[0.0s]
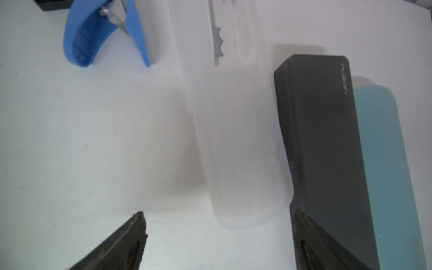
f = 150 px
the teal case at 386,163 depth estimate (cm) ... 18.3
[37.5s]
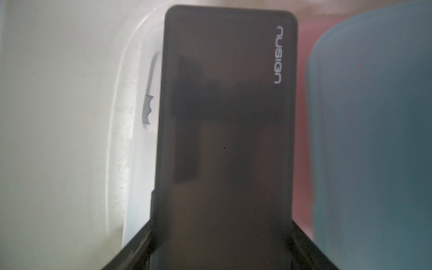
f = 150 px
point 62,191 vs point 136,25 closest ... point 136,25
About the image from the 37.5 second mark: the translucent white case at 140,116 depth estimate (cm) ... 15.0
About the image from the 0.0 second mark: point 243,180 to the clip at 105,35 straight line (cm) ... 16.1
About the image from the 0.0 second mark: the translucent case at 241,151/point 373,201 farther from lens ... point 373,201
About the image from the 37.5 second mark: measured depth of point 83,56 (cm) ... 16.6
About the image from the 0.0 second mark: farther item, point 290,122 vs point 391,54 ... point 391,54
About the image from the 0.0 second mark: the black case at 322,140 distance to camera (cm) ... 13.8
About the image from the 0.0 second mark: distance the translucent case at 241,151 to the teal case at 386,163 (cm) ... 18.7
